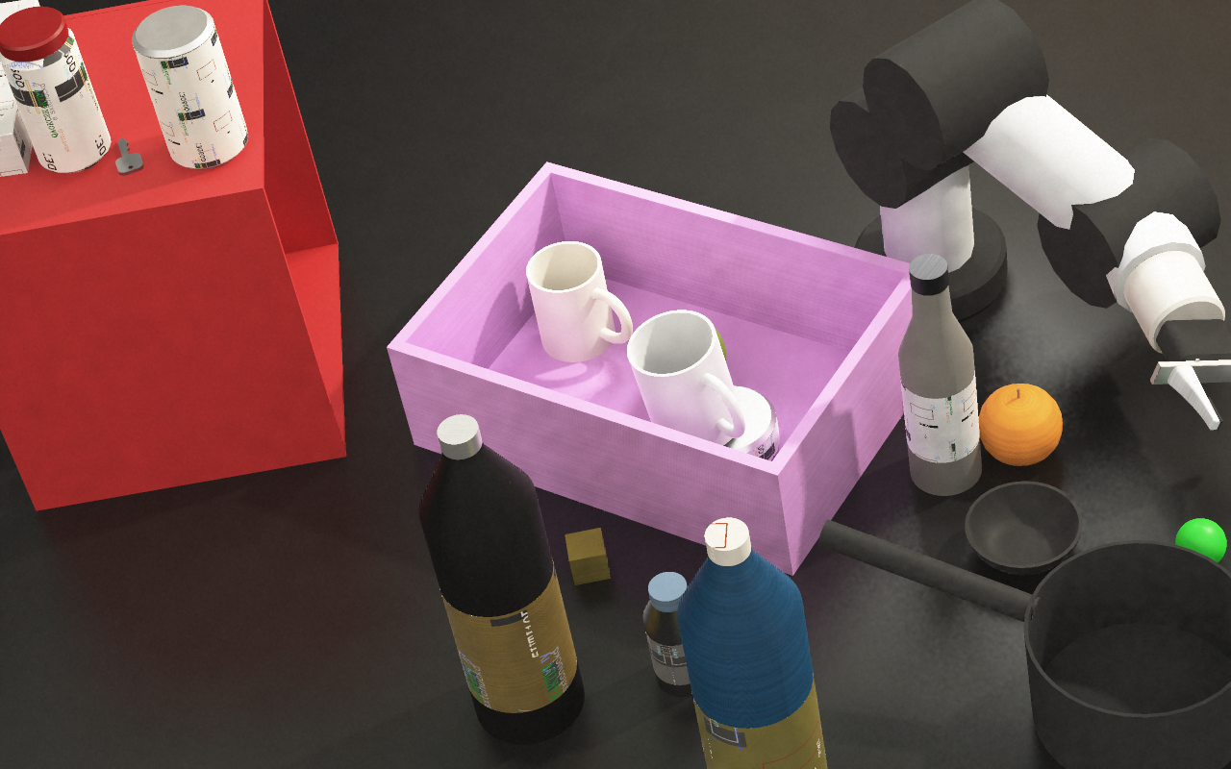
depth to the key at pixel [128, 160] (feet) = 7.2
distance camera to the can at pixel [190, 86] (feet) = 6.9
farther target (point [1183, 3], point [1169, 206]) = point [1183, 3]
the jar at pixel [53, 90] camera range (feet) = 7.0
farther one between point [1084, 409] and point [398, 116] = point [398, 116]
